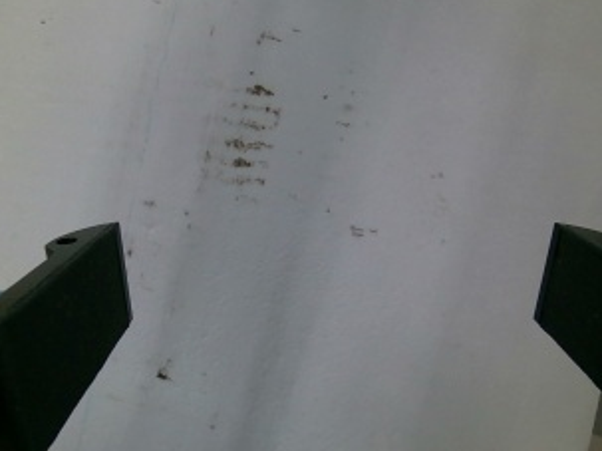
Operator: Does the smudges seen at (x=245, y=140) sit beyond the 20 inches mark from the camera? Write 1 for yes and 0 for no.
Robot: 0
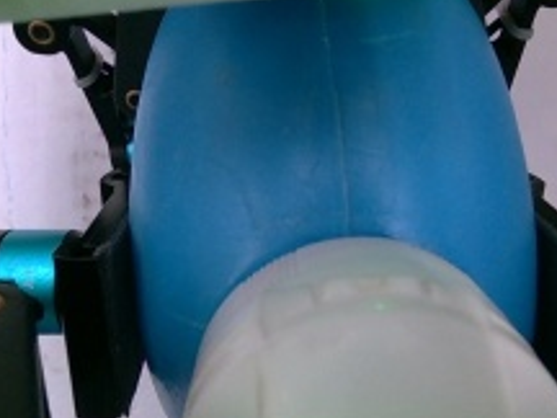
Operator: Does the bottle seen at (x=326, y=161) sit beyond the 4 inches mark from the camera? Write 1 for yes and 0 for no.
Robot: 0
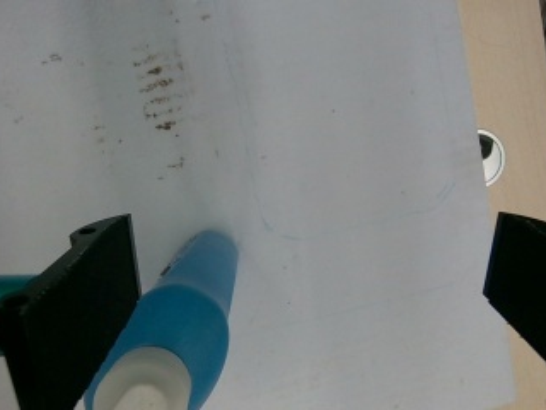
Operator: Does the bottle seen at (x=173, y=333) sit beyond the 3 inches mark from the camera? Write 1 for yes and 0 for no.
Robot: 1
